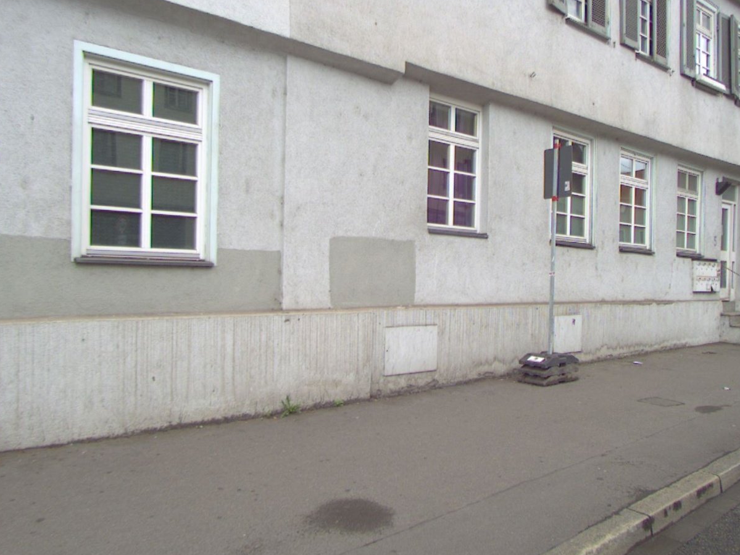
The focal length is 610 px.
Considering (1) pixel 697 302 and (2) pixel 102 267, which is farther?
(1) pixel 697 302

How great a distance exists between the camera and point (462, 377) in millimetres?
7499

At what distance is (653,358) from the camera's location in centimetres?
983

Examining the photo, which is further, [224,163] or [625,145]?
[625,145]

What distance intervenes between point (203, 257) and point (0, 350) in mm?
1777

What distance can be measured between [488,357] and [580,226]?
3030 mm

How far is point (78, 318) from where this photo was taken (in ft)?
15.7

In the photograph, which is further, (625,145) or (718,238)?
(718,238)

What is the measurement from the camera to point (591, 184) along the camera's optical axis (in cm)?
967

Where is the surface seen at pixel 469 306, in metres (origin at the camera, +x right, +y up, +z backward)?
(1.24, -0.35, -7.61)

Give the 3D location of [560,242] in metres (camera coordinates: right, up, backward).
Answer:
(2.81, 0.49, -9.00)

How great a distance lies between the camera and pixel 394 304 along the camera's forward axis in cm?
688

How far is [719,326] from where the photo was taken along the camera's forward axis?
12.4 m

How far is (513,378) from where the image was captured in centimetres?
779

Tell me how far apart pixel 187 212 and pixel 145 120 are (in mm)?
829

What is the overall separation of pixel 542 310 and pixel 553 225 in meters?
1.23

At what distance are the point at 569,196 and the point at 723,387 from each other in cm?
336

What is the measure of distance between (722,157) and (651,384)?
6.74 metres

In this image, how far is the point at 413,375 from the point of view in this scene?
6988mm

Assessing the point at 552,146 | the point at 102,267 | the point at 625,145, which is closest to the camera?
the point at 102,267

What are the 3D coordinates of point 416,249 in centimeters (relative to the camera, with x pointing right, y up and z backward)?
(55, 32, -719)

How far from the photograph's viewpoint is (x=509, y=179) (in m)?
8.23

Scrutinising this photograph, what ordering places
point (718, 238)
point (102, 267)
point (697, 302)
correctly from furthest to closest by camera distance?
1. point (718, 238)
2. point (697, 302)
3. point (102, 267)
